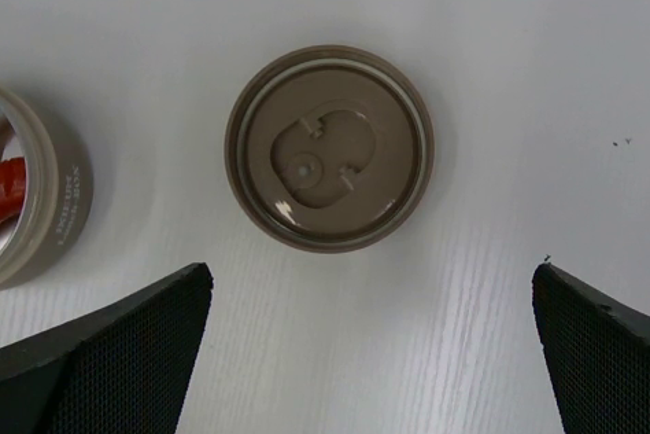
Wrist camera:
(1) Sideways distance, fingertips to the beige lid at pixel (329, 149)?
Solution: Left: 2.6 centimetres.
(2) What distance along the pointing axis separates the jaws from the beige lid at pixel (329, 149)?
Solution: 14.4 centimetres.
